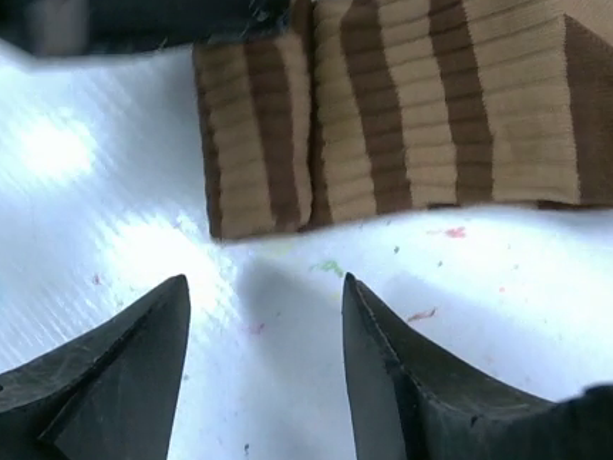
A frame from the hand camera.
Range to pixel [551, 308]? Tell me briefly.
Somewhere near 16.8 centimetres.
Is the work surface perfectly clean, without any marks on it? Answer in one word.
No
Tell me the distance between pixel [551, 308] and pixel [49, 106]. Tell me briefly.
17.7 centimetres or so.
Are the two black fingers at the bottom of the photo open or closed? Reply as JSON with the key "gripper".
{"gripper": "open"}
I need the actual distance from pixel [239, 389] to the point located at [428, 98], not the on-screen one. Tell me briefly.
Approximately 10.7 centimetres.
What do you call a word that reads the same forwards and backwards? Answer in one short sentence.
It is called a palindrome.
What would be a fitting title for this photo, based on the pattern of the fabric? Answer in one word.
Stripes
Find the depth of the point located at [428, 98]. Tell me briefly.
Approximately 16.4 centimetres.
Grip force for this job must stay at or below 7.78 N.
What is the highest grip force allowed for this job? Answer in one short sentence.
The highest grip force allowed is 7.78 N.
